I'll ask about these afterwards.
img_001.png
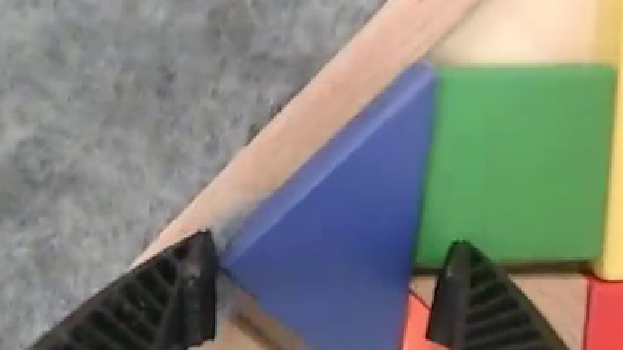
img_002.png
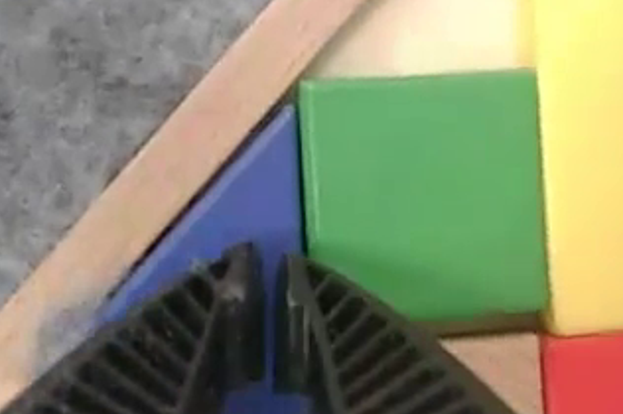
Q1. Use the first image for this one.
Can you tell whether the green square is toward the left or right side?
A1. Right.

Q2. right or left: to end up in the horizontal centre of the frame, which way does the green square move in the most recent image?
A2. Left.

